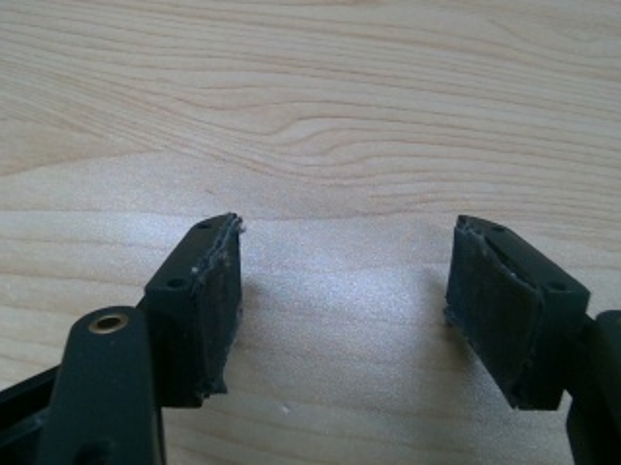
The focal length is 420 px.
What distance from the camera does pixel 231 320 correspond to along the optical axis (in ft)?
0.279

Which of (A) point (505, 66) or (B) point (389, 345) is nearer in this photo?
(B) point (389, 345)

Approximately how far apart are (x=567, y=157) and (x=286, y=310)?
10.0 cm

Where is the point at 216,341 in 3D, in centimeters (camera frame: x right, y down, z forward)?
(-1.7, 1.9, 7.5)

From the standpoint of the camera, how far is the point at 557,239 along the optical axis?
0.385 feet

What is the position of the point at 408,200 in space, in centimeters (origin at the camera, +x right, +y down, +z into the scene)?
(2.9, -0.9, 12.3)

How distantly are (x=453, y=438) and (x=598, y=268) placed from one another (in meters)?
0.062

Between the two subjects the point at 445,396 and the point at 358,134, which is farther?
the point at 358,134

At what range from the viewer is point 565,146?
13.4cm

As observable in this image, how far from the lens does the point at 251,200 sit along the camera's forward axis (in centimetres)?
12.3

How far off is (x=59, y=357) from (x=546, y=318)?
0.104 metres

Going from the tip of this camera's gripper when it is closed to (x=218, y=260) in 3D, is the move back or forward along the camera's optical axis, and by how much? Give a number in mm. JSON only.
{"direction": "back", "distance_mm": 36}

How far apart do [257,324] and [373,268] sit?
1.33 inches

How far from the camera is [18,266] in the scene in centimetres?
11.2

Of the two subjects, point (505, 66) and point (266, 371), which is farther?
point (505, 66)

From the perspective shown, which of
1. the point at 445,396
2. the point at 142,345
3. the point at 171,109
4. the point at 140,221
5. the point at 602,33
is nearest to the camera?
the point at 142,345

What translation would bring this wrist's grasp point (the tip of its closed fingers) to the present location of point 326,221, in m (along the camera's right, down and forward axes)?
(-0.005, -0.009, 0.007)

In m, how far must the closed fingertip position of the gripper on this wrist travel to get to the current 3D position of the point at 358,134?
0.045

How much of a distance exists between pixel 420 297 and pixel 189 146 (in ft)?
0.272

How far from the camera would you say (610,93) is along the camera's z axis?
145 mm

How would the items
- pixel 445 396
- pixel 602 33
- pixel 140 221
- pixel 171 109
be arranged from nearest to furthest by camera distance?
pixel 445 396 < pixel 140 221 < pixel 171 109 < pixel 602 33

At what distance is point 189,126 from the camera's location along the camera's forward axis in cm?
13.6

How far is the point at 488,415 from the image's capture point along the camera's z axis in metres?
0.095

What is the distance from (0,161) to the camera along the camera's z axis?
0.129 meters

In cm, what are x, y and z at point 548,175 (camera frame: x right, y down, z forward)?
(7.3, -1.8, 12.8)

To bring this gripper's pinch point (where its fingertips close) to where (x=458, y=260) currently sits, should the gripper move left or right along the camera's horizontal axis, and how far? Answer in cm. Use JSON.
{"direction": "right", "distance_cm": 2.2}

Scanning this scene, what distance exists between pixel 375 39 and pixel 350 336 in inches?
4.47
